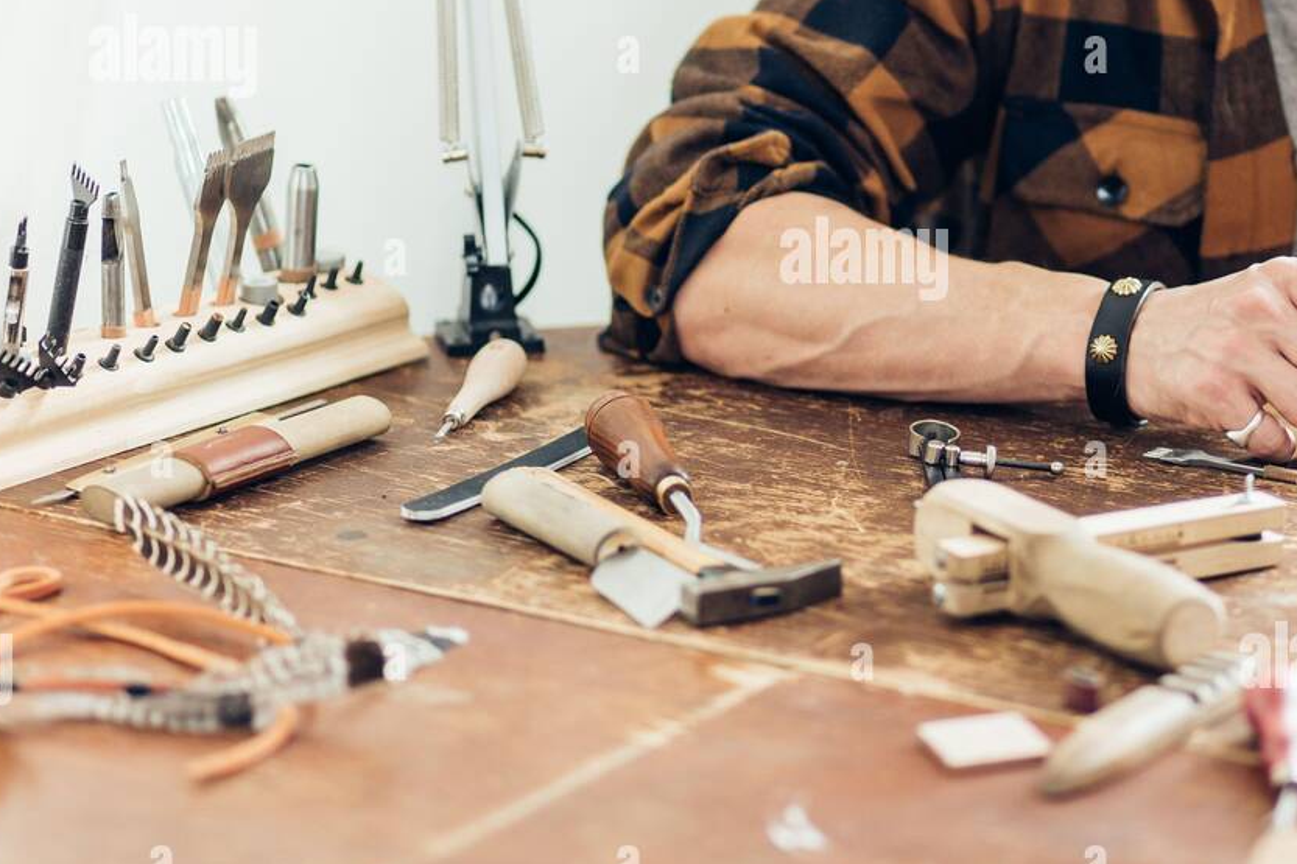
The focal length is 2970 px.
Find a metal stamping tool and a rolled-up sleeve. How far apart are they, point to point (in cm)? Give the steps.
Metal stamping tool: pixel (69, 266), depth ~ 151.9 cm
Rolled-up sleeve: pixel (822, 70), depth ~ 179.8 cm
Offset in the image plane ~ 40.2 cm
Depth offset = 179.8 - 151.9 = 27.9 cm
Total distance = sqrt(offset in the image plane**2 + depth offset**2) = sqrt(40.2**2 + 27.9**2) = 48.9 cm
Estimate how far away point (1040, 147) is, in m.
1.931
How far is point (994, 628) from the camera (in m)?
1.319
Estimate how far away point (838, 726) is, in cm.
122.4
